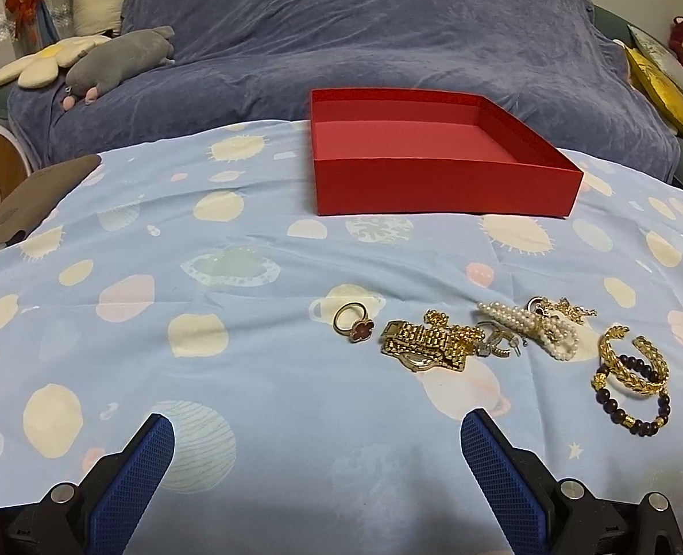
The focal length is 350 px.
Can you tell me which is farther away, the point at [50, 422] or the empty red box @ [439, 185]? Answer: The empty red box @ [439, 185].
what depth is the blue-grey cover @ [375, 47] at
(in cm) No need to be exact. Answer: Roughly 96 centimetres.
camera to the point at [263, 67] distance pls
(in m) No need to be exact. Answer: Roughly 0.83 metres.
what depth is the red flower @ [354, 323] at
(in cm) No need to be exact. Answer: Roughly 20 centimetres.
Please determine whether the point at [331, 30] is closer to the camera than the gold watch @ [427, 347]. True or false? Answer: False.
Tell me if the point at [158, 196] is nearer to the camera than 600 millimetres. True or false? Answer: True.
